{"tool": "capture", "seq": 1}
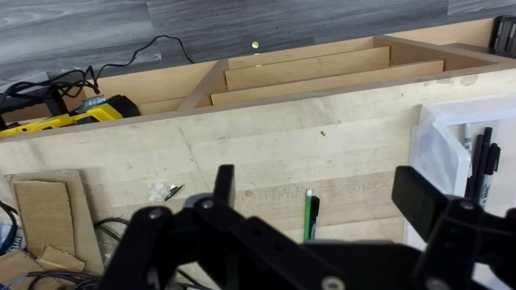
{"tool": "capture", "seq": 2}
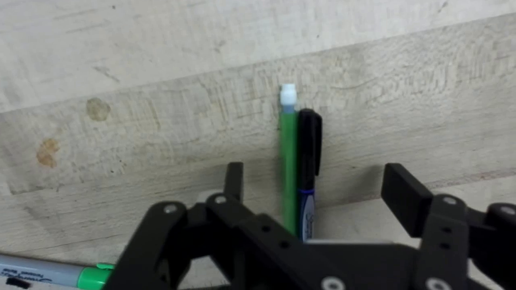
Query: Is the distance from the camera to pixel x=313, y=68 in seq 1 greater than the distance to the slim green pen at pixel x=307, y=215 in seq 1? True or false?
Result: true
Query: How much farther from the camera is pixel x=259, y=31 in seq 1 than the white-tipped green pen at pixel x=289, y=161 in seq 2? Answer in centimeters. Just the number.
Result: 109.5
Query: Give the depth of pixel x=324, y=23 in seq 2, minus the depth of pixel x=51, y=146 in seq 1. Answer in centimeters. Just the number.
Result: -30.6
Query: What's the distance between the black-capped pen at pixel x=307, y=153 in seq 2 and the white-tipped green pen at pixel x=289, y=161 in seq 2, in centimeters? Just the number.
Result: 1.1
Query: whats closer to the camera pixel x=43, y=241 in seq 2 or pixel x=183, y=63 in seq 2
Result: pixel x=183, y=63 in seq 2
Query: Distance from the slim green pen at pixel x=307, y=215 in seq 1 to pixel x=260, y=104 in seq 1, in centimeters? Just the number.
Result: 20.6
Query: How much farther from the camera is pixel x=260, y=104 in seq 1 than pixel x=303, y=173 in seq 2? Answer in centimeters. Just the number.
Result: 26.3
